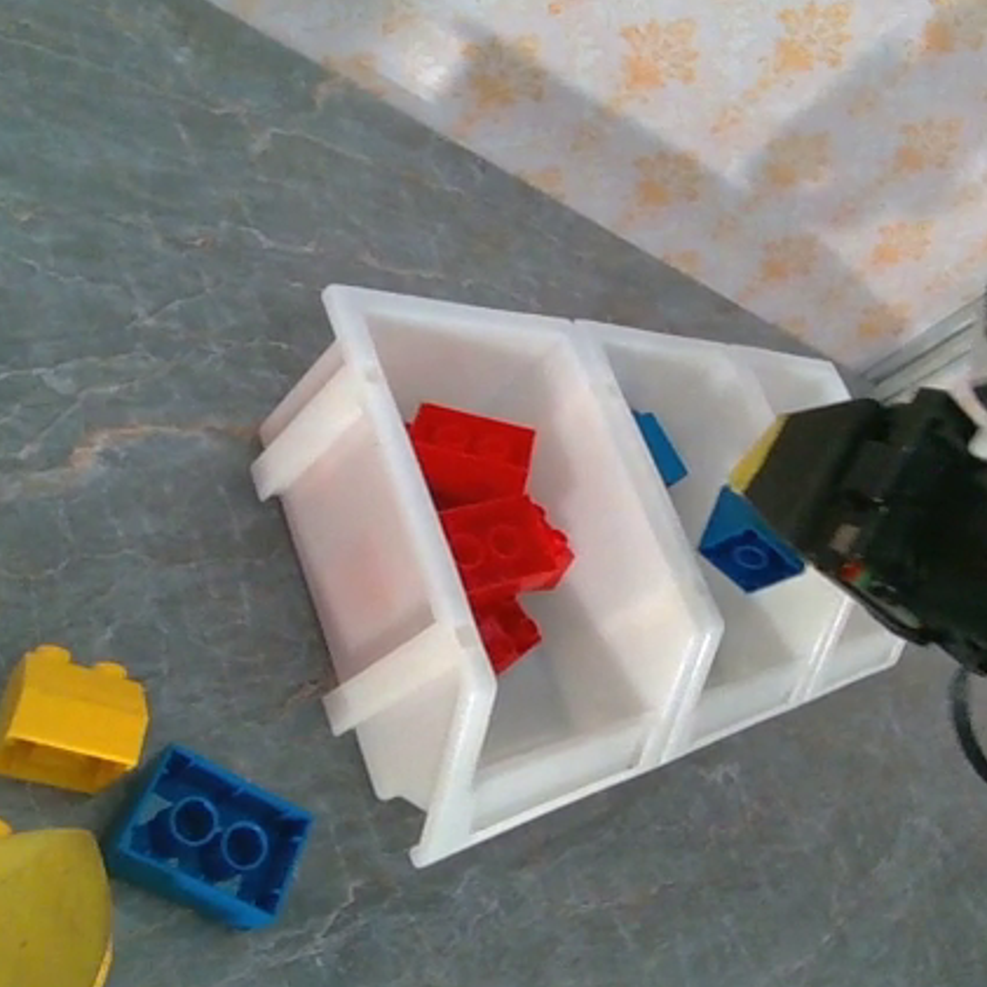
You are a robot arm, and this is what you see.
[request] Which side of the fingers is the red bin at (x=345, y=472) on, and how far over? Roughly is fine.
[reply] 0.07 m to the left.
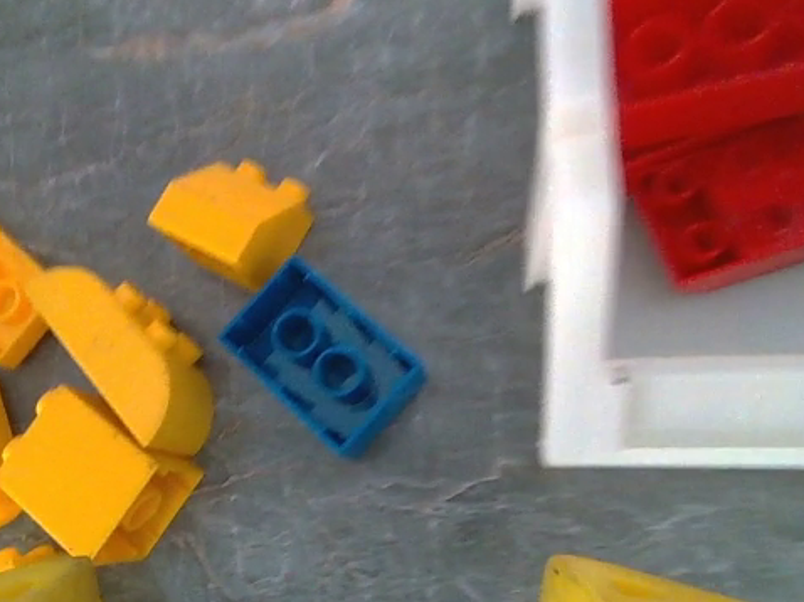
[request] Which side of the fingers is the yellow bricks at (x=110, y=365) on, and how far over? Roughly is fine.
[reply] 0.06 m to the left.
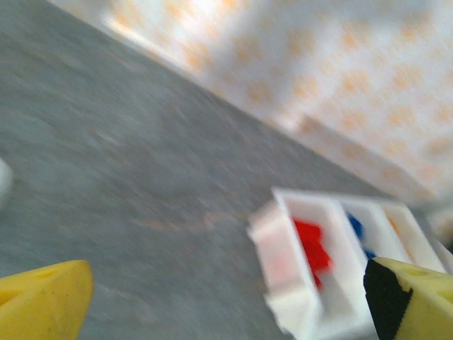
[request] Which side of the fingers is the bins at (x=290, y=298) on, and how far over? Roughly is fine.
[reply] 0.08 m to the right.
